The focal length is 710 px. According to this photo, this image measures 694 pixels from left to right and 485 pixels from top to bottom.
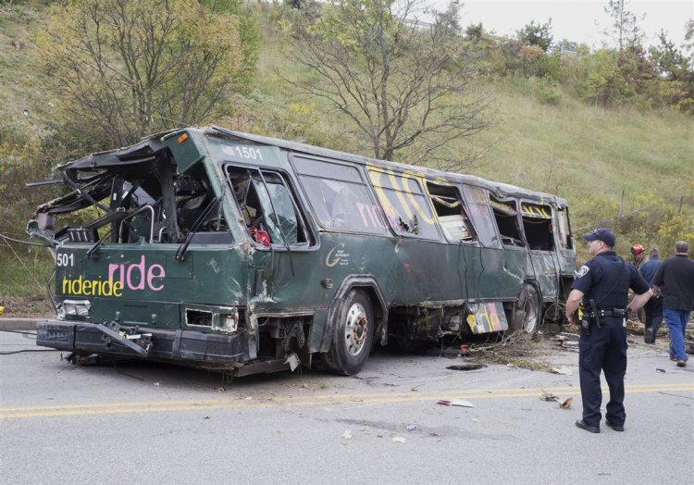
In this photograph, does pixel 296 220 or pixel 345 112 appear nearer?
pixel 296 220

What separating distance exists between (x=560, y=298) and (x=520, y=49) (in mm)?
36888

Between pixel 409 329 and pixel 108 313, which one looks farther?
pixel 409 329

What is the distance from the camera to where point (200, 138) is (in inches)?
271

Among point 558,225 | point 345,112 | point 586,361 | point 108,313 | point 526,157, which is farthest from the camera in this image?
point 526,157

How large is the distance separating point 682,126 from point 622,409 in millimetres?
42035

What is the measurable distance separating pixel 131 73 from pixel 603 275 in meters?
10.8

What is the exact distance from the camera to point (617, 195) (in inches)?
1133

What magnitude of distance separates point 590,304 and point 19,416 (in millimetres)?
4833

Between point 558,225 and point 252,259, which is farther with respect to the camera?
point 558,225

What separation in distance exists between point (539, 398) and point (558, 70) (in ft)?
140

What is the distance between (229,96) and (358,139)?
384 cm

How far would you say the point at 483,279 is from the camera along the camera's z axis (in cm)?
1095

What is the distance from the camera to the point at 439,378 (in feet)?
28.2

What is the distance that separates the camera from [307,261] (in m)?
7.48

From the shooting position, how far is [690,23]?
47.6m

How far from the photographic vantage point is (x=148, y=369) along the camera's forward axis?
7.97 m

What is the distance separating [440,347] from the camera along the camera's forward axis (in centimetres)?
1124

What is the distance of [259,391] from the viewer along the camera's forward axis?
23.3 ft

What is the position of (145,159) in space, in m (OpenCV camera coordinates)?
(-2.10, -0.86, 7.44)

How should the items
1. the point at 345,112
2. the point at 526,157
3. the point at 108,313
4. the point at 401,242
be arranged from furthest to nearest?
the point at 526,157
the point at 345,112
the point at 401,242
the point at 108,313

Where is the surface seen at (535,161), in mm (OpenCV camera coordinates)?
(8100, -3483, 30719)

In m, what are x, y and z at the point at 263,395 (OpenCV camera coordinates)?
(-0.81, 1.49, 6.94)
